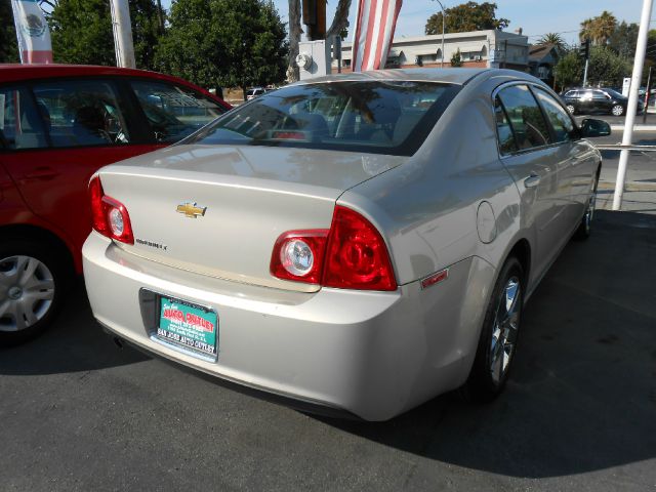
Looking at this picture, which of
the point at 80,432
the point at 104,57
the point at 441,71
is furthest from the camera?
the point at 104,57

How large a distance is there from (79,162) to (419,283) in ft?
8.46

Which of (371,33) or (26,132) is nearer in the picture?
(26,132)

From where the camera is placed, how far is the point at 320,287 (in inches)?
74.9

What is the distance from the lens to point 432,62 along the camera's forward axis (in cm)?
5678

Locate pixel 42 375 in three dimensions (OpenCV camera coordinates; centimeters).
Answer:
(-157, 71, 298)

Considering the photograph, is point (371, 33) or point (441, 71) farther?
point (371, 33)

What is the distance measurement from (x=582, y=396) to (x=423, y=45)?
193 ft

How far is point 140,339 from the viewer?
2330 mm

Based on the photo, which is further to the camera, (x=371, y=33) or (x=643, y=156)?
(x=643, y=156)

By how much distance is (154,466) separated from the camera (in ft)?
7.32

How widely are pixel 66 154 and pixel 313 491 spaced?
2601 millimetres

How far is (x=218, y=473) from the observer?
220 centimetres

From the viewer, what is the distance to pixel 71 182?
3.41 metres

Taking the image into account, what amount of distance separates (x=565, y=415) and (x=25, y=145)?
3.36 metres

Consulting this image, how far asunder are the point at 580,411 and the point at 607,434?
0.18m

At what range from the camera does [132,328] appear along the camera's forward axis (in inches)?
92.2

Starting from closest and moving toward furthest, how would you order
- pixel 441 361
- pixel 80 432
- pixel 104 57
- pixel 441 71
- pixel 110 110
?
1. pixel 441 361
2. pixel 80 432
3. pixel 441 71
4. pixel 110 110
5. pixel 104 57

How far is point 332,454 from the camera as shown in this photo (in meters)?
2.30

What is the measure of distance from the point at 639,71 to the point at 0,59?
130 ft

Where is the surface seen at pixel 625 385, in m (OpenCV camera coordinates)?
(1.55, 0.73, 2.82)

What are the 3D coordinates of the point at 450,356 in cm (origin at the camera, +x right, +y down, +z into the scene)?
(48, 43, 212)

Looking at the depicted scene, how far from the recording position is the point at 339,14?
41.7ft
